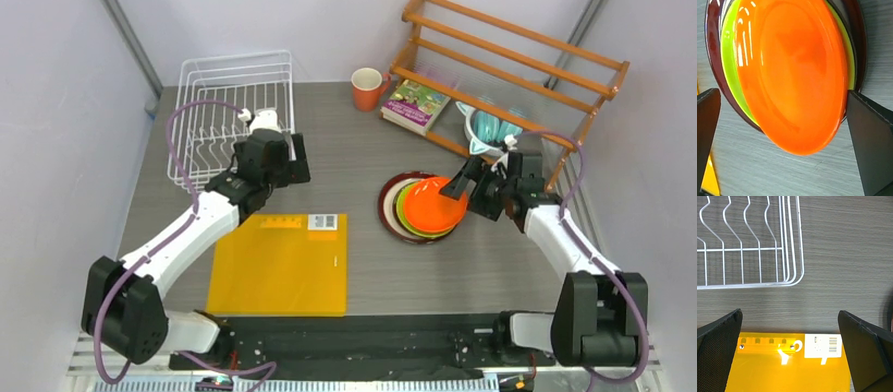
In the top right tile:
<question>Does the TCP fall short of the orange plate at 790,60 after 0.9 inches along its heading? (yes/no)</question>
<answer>yes</answer>
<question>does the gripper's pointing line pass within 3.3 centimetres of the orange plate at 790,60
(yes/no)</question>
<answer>yes</answer>
